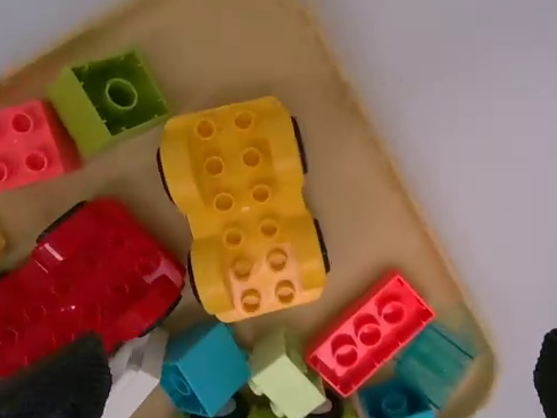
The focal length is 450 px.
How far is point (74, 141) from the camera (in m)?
0.20
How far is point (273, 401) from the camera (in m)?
0.21
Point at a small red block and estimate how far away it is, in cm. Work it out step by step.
Position in the image: (16, 153)
Edges: (11, 106), (33, 181)
Span in pixels = √((33 − 11)² + (181 − 106)²) = 78 px
Physical span ≈ 3.2 cm
Distance = focal length × physical span / span in pixels = 450 × 3.2 / 78 = 18.5 cm
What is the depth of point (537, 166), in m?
0.24
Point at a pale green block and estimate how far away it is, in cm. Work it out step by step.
Position in the image: (287, 373)
Edges: (259, 342), (308, 412)
Span in pixels = √((308 − 259)² + (412 − 342)²) = 85 px
Physical span ≈ 4.1 cm
Distance = focal length × physical span / span in pixels = 450 × 4.1 / 85 = 21.7 cm
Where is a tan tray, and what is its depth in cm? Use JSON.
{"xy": [233, 21], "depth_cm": 20.2}
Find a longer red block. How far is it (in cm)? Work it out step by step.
Position in the image: (370, 334)
Edges: (321, 376), (415, 290)
Span in pixels = √((415 − 321)² + (376 − 290)²) = 127 px
Physical span ≈ 6.4 cm
Distance = focal length × physical span / span in pixels = 450 × 6.4 / 127 = 22.7 cm
